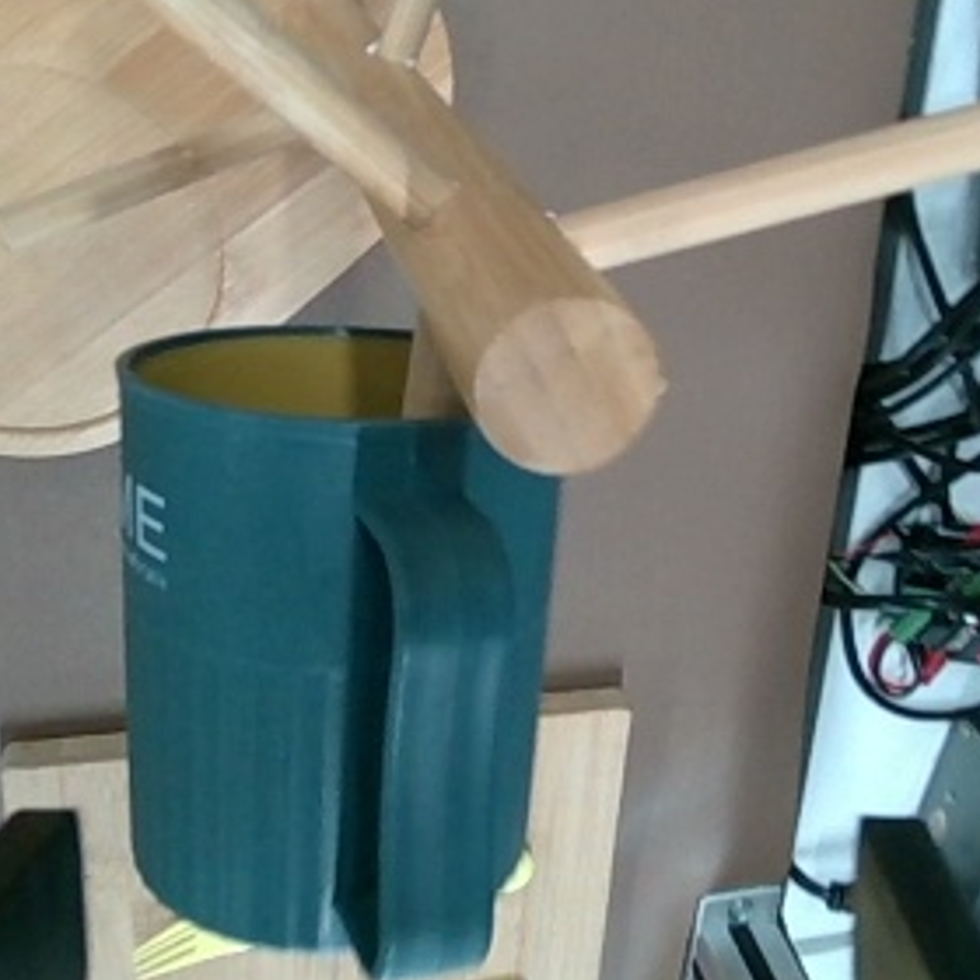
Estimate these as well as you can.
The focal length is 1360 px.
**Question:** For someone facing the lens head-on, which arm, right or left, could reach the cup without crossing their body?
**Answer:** Right.

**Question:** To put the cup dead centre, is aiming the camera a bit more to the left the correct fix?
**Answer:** Yes.

